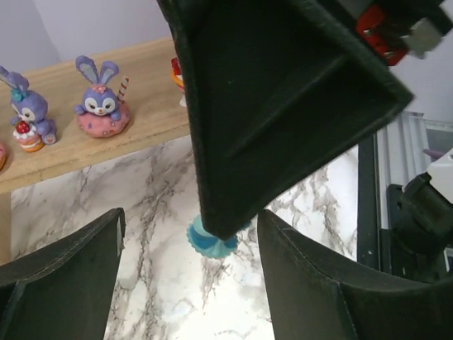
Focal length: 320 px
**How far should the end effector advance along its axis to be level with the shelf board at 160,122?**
Approximately 0.200 m.

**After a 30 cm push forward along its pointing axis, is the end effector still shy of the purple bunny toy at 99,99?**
No.

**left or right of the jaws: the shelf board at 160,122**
Left, I think.

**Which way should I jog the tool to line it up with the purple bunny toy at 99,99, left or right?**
Easy: left.

